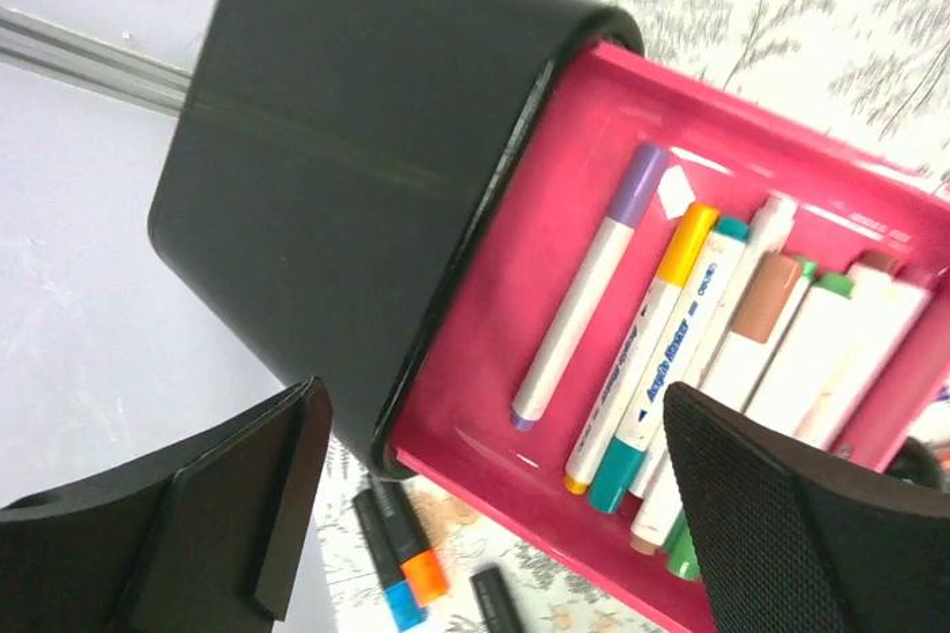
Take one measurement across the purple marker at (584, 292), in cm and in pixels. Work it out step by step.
Real size ≈ 12.1 cm
Opposite edges: (517, 427), (657, 146)
Size in pixels = √((657 − 517)² + (427 − 146)²) = 314 px
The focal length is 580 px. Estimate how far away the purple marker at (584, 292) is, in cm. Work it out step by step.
Distance from the camera = focal length × real size / size in pixels = 580 × 12.1 / 314 = 22.4 cm
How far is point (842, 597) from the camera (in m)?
0.070
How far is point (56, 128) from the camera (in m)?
0.477
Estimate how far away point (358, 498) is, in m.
0.452
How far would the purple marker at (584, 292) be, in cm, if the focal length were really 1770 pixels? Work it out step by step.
Distance from the camera = focal length × real size / size in pixels = 1770 × 12.1 / 314 = 68.2 cm
